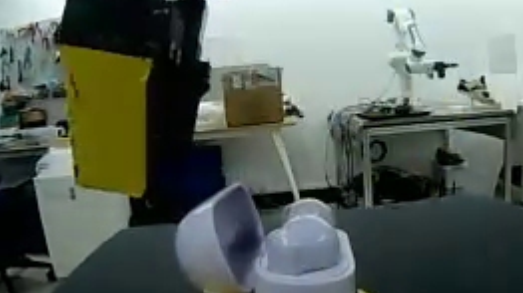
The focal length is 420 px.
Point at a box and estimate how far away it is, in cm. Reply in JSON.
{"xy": [250, 88], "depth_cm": 248.1}
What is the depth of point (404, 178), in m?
2.924
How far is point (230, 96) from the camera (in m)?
2.471
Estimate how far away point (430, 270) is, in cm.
47.6
